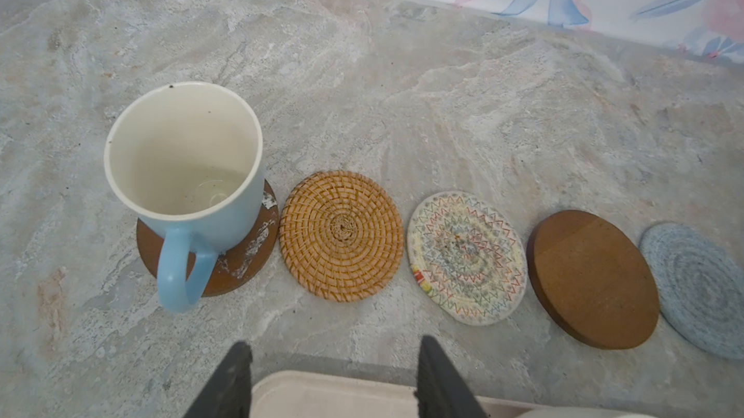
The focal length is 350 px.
### What's the left-right separation from the fingertips to the light blue cup?
9.5 centimetres left

### What's the left-right separation from the fingertips to the brown disc at (590, 272)?
22.7 centimetres right

### What's the left-right separation from the fingertips to the rattan at (341, 220)?
1.4 centimetres right

